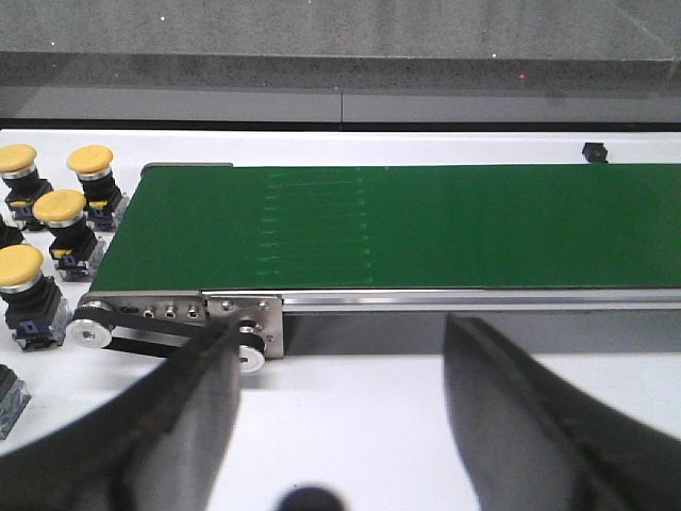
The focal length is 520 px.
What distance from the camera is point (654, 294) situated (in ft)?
1.165

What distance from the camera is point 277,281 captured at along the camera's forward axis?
0.353 m

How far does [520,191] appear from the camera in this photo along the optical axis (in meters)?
0.435

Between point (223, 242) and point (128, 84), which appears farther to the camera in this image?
point (128, 84)

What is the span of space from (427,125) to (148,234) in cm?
38.2

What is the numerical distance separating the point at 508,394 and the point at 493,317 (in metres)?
0.347

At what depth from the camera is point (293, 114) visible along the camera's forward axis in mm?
635

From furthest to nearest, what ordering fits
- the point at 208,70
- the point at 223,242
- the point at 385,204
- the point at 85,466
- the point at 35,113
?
the point at 35,113, the point at 208,70, the point at 385,204, the point at 223,242, the point at 85,466

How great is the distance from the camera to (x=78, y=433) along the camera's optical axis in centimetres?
7.2

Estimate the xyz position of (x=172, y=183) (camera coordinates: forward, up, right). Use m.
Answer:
(0.439, 0.041, -0.141)

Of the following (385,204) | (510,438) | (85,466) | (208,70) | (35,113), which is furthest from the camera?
(35,113)

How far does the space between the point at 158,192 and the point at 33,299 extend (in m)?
0.120

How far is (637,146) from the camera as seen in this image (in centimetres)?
61.8

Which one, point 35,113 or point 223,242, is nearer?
point 223,242

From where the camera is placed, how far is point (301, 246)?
381 mm

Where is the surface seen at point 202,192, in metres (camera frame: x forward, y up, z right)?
(0.431, 0.033, -0.114)

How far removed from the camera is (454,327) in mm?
115

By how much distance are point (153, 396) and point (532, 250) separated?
0.341 m

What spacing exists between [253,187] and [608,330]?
1.006 feet

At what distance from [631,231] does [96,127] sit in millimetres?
589

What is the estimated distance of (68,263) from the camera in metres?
0.435

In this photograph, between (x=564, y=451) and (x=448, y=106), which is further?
(x=448, y=106)

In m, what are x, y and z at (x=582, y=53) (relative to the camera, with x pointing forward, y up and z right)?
(0.579, 0.196, 0.266)
